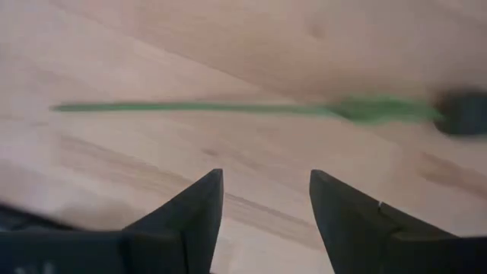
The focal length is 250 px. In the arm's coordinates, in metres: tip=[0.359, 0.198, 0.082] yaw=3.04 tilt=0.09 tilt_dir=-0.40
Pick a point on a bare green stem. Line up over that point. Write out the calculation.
Bare green stem: at (213, 108)
Spot straight below the gripper: (265, 122)
Offset right in the picture ~ -0.041 m
Offset up in the picture ~ 0.011 m
Picture right, in the arm's axes = (cos(yaw), sin(yaw)) = (cos(3.04), sin(3.04)) = (-0.995, 0.101)
Picture up, in the arm's axes = (-sin(yaw), cos(yaw)) = (-0.101, -0.995)
Move = offset right * picture right + offset up * picture up = -0.041 * (-0.995, 0.101) + 0.011 * (-0.101, -0.995) = (0.040, -0.015) m
Goal = tip + move = (0.359, 0.198) + (0.040, -0.015) = (0.399, 0.183) m
Distance to move = sqrt(0.040**2 + (-0.015)**2) = 0.043 m
Already lined up (within 0.02 m)? 0.043 >= 0.02, so no
